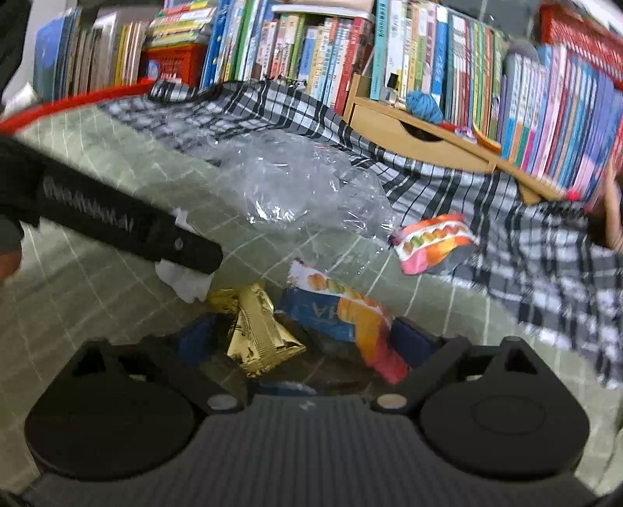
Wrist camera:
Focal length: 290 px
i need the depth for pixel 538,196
About 13.2 in
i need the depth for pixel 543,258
About 11.5 in
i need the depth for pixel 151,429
About 1.7 in
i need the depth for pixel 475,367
About 2.9 in
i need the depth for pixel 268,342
About 4.8 in
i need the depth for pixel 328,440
About 1.8 in
